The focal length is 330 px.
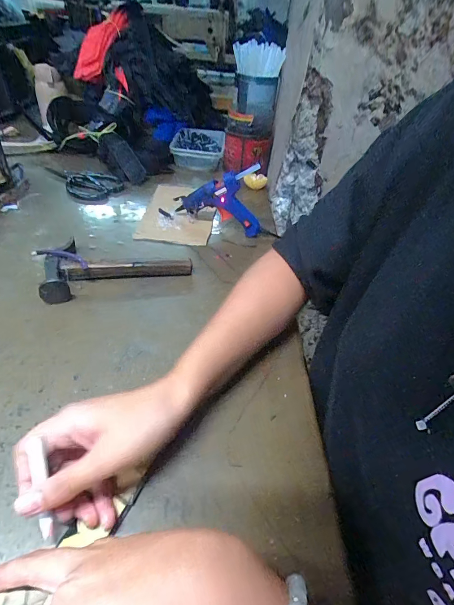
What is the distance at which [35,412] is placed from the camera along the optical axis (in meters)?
0.300

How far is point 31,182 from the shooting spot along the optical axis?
2.029 ft

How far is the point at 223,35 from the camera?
1213mm

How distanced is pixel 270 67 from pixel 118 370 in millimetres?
718

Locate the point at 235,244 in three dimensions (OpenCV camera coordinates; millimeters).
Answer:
(13, -92, 531)

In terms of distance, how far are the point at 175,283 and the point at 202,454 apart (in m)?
0.237

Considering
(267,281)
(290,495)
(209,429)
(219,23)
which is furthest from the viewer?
(219,23)

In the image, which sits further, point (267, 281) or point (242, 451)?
point (267, 281)

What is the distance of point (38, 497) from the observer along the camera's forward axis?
211 mm

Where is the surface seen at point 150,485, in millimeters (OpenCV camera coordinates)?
(-60, 144, 261)

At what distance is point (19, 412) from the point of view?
298 mm

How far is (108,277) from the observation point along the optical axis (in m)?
0.445

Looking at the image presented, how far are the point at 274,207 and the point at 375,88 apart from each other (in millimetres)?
260

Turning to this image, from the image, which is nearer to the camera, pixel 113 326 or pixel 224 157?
pixel 113 326

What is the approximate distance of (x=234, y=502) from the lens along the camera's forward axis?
0.859ft

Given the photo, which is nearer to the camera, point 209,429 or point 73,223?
point 209,429

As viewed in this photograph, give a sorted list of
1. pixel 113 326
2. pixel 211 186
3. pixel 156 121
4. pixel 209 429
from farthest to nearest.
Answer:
pixel 156 121 > pixel 211 186 > pixel 113 326 > pixel 209 429

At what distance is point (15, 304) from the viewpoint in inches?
15.98

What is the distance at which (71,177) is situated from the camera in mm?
647

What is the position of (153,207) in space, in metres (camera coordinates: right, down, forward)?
(-0.131, -0.171, 0.595)

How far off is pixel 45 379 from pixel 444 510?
0.329 metres

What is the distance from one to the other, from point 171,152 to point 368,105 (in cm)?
41.8

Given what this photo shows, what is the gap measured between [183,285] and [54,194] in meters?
0.352
